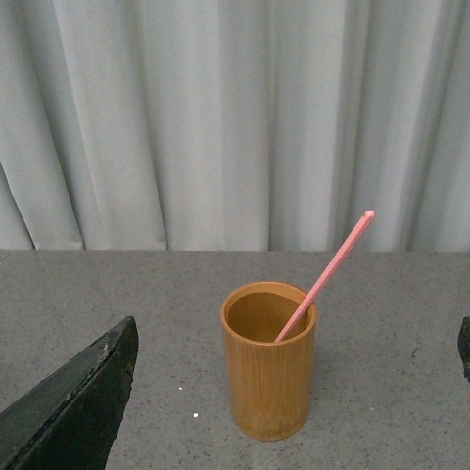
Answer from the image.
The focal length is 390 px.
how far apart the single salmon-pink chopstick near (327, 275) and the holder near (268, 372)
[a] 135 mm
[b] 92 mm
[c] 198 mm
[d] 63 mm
b
